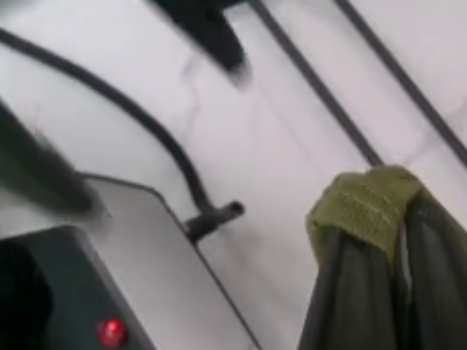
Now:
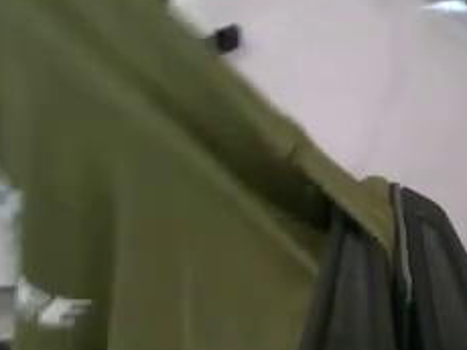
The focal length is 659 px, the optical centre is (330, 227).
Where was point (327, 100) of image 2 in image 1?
[448, 26]
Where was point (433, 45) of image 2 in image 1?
out of view
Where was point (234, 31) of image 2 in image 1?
out of view
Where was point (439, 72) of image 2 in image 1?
out of view
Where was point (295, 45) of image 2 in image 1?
out of view
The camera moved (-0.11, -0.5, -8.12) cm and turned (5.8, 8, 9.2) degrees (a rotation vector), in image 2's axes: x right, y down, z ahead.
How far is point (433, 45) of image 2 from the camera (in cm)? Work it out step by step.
Same point in image 1: out of view, so can't triangulate
Estimated depth ≈ 151.5 cm
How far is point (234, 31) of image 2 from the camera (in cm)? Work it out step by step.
Same point in image 1: out of view, so can't triangulate
Estimated depth ≈ 135.4 cm
